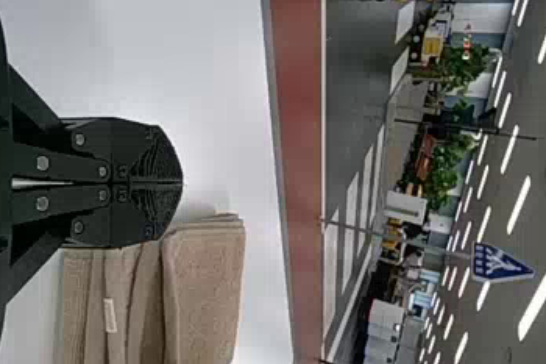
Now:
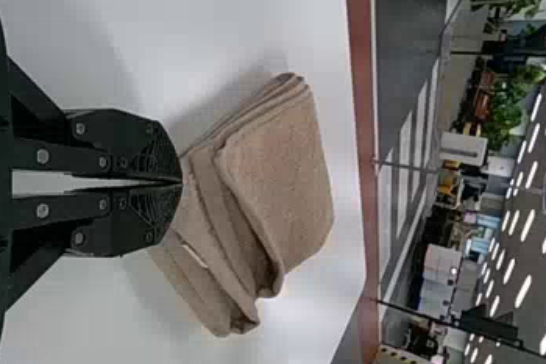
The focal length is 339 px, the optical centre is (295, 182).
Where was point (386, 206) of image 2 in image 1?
[331, 263]
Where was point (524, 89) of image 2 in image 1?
[459, 155]
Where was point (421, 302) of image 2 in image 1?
[366, 359]
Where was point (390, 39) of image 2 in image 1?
[339, 108]
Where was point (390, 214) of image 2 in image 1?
[336, 271]
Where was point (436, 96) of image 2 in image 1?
[381, 158]
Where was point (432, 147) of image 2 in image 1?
[378, 204]
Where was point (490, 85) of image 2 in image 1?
[430, 149]
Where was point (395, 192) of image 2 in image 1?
[341, 249]
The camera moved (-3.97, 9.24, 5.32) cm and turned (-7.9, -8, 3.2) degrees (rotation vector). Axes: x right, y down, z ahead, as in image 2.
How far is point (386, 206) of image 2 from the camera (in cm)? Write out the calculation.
Match in image 1: (331, 263)
Lens distortion: small
Without the rotation = (331, 263) rotated by (7.9, 8, -3.2) degrees = (382, 213)
Shift in y = 213 - 206 = 7 px, too small to triangulate
Depth ≈ 466.5 cm
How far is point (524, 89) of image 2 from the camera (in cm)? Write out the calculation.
Match in image 1: (459, 155)
Lens distortion: small
Without the rotation = (459, 155) rotated by (7.9, 8, -3.2) degrees = (524, 91)
Shift in y = 91 - 89 = 2 px, too small to triangulate
Depth ≈ 1044.0 cm
